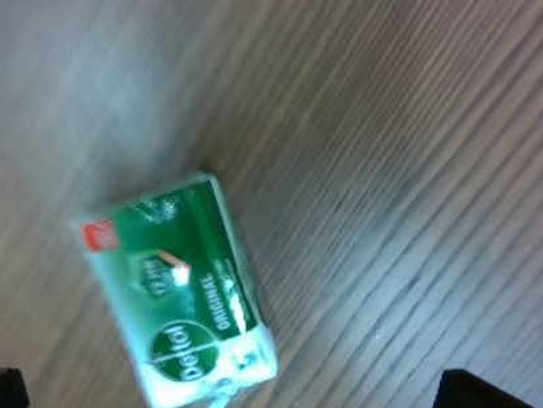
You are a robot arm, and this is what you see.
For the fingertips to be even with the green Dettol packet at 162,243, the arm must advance 7.6cm.
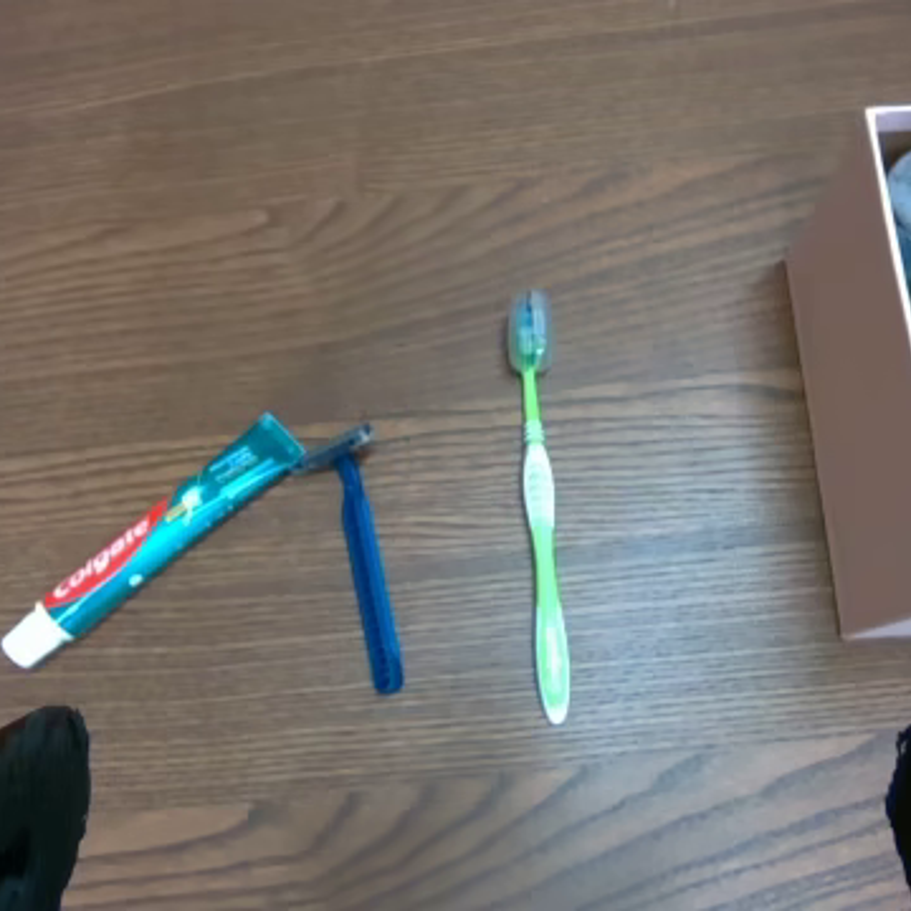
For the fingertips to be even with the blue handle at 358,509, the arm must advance 24.3cm.
